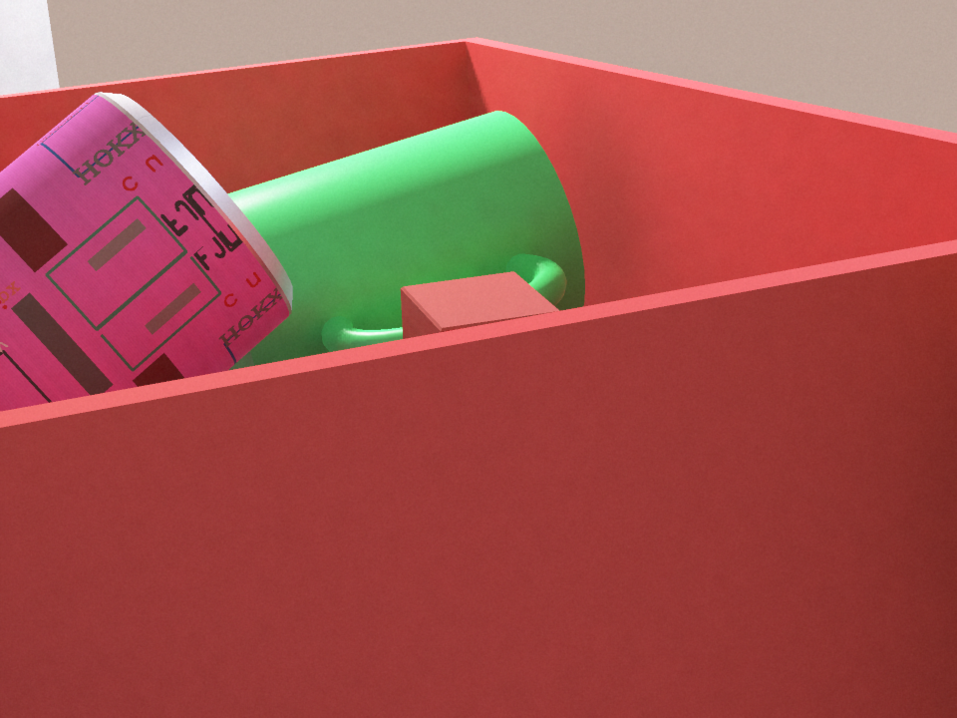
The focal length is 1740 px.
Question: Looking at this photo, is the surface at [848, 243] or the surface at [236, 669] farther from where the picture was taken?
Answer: surface at [848, 243]

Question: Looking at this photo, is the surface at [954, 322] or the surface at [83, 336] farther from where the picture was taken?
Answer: surface at [83, 336]

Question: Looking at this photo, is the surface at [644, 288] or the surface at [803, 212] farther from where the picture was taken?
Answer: surface at [644, 288]

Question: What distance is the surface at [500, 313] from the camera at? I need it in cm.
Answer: 43

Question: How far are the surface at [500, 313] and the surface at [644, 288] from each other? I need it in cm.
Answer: 13

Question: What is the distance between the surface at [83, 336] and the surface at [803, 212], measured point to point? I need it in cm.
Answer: 19

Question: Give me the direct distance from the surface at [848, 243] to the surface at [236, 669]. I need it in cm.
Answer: 23

